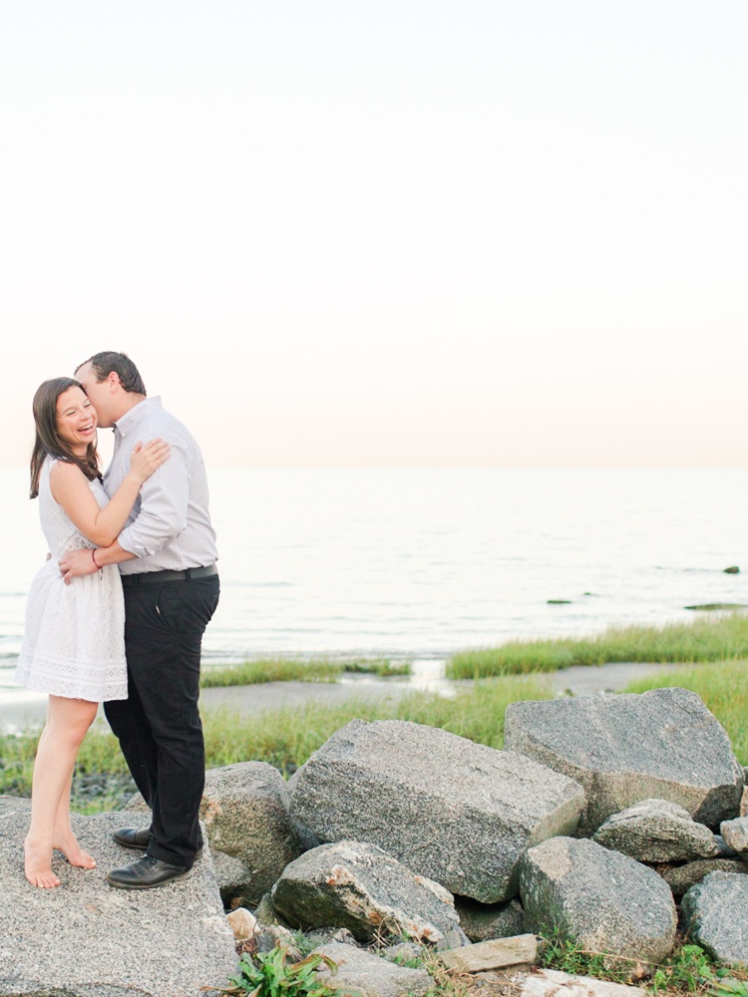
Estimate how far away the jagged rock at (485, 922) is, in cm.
607.8
